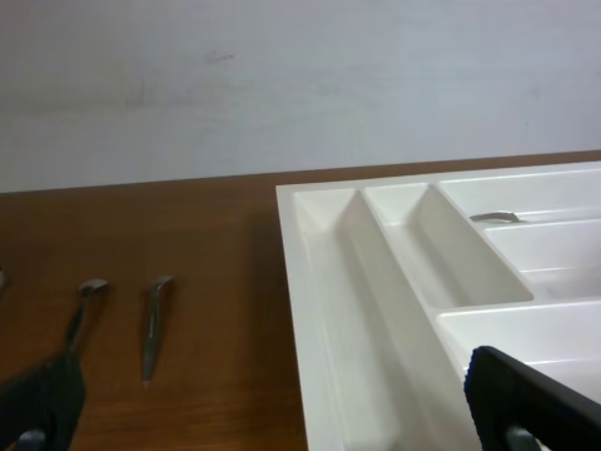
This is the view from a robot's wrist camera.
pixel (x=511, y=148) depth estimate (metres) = 0.64
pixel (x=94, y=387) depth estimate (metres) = 0.29
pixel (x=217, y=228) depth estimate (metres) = 0.48
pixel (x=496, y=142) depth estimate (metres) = 0.63
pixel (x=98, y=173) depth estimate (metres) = 0.59
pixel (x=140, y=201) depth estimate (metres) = 0.55
